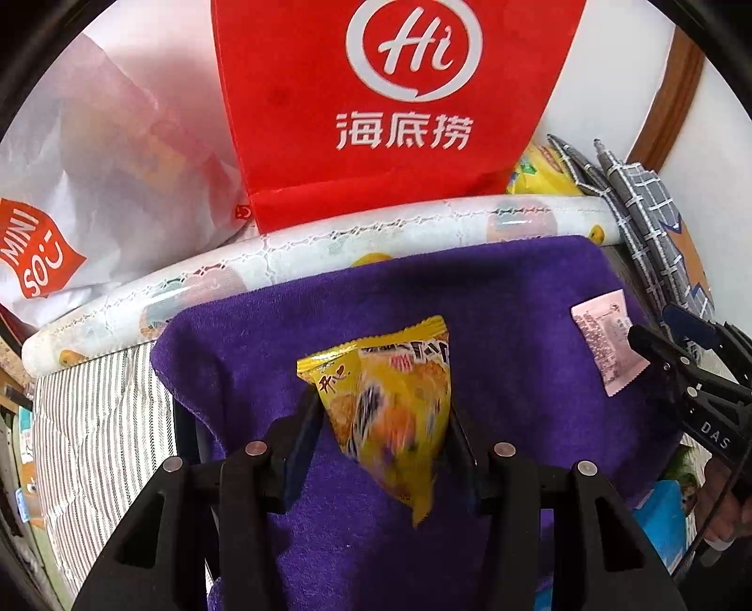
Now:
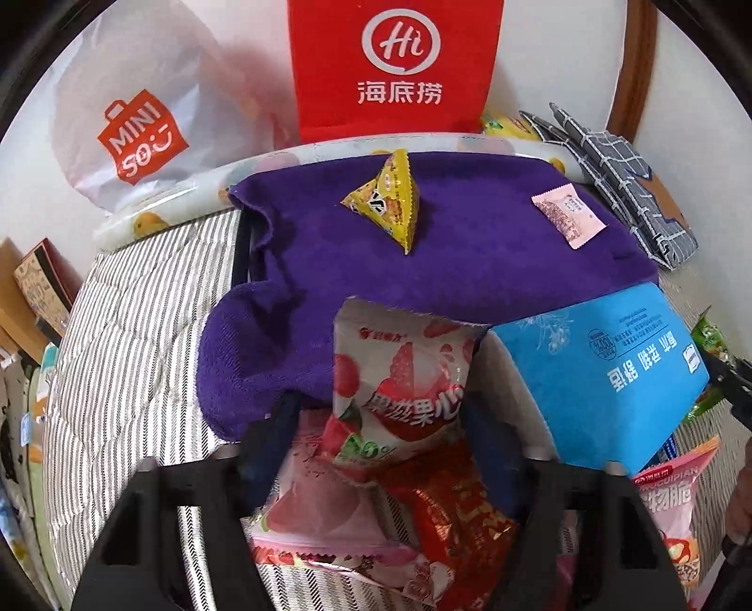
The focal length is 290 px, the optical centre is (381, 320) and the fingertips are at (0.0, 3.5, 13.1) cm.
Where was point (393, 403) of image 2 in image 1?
out of view
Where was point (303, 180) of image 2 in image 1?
[254, 319]
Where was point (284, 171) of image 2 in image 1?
[223, 305]
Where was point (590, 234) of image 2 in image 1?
[630, 376]
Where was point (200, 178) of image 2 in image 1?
[114, 310]
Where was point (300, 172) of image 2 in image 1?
[247, 305]
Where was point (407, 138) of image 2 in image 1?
[414, 223]
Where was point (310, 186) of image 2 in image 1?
[265, 329]
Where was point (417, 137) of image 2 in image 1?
[428, 219]
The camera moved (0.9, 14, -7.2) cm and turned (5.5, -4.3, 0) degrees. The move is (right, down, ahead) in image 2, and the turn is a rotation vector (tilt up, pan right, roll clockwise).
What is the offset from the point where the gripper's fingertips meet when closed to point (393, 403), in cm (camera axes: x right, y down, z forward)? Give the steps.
In image 1: out of view, so can't triangulate
Depth by eye ≈ 9.1 cm
Right of the camera = (x − centre x) × depth ÷ focal length = (393 − 381) × 9.1 ÷ 290 = 0.4 cm
Down from the camera = (y − centre y) × depth ÷ focal length = (403 − 320) × 9.1 ÷ 290 = 2.6 cm
From the fingertips = (right, down, depth) − fingertips = (0.4, 2.6, 9.1) − (0.0, 3.5, 13.1) = (0.4, -0.9, -4.0) cm
Is that point where the fingertips would close? no
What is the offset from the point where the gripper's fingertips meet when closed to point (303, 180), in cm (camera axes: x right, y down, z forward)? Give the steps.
In image 1: (254, 319)
Lens distortion: too large to triangulate
Depth by eye ≈ 23.1 cm
Right of the camera ≈ -7.0 cm
Down from the camera ≈ -12.5 cm
From the fingertips = (right, down, depth) − fingertips = (-7.0, -12.5, 23.1) − (0.0, 3.5, 13.1) = (-7.0, -16.0, 10.0) cm
Is that point where the fingertips would close? no
